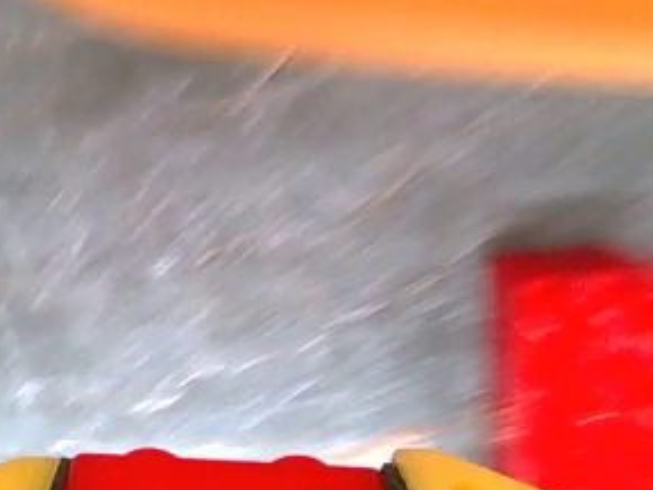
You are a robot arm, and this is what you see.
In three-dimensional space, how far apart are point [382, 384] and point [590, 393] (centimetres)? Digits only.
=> 4.3
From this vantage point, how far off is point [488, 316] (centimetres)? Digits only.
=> 20.6
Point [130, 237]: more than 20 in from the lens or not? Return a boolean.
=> false
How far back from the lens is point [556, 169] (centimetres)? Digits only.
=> 20.1
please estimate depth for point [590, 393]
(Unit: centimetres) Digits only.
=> 19.4
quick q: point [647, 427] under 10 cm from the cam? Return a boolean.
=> false
